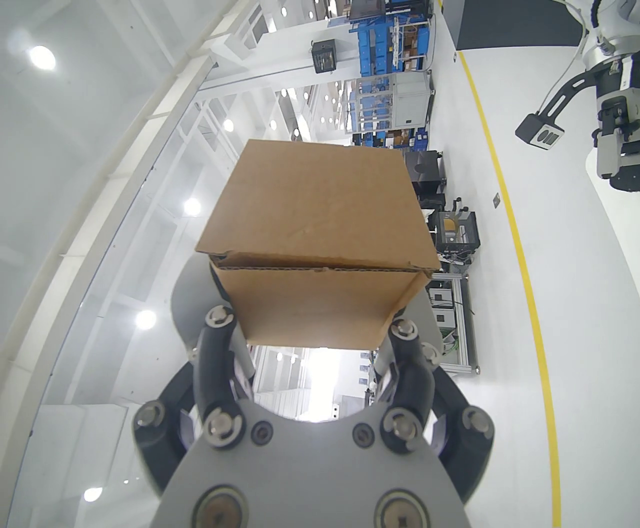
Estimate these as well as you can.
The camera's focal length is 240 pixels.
(1) Please tell me the depth of the point at [115, 498] as seen from the camera. Tell me briefly.
Solution: The camera is separated from the point at [115, 498] by 3.50m.
(2) So how far away from us is the point at [73, 468] in this picture? Tell me briefly.
Solution: The depth of the point at [73, 468] is 2.95m.
(3) Who's farther from the camera here, the point at [246, 102] or the point at [428, 200]? Answer in a sentence.
Solution: Of the two, the point at [246, 102] and the point at [428, 200], the farther is the point at [246, 102].
(4) Which sits in front relative to the camera, the point at [406, 350] or the point at [479, 392]? Answer in a sentence.
Solution: Of the point at [406, 350] and the point at [479, 392], nearest the camera position is the point at [406, 350].
(5) Give me the depth of the point at [138, 220]. Tell me briefly.
Solution: From the lens, the point at [138, 220] is about 4.23m away.
